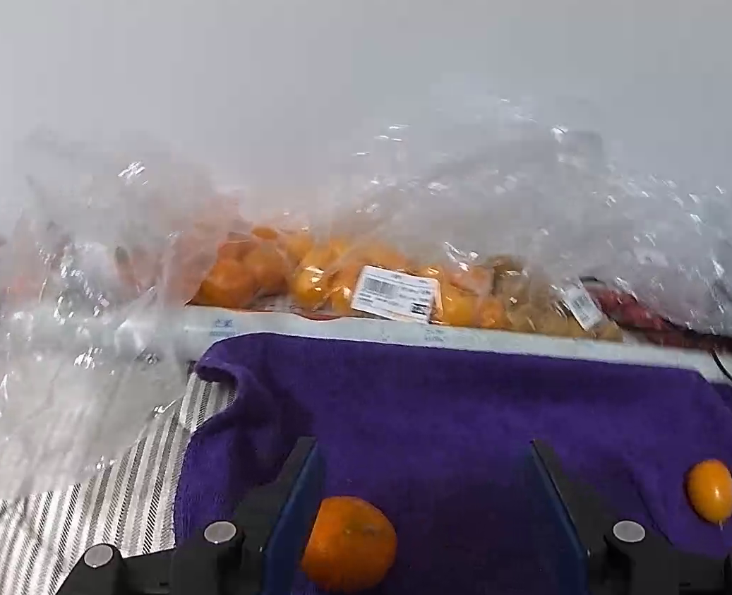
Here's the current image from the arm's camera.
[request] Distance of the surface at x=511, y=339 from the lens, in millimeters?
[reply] It's 274 mm away.
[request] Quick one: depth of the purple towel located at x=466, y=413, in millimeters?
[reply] 249 mm, roughly.
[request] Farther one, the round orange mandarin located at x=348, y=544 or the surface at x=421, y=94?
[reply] I'd go with the surface at x=421, y=94.
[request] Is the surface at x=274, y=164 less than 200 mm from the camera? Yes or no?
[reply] No.
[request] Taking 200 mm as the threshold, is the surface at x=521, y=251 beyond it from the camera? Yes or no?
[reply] Yes.
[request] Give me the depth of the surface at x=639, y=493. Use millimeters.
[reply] Depth: 203 mm.
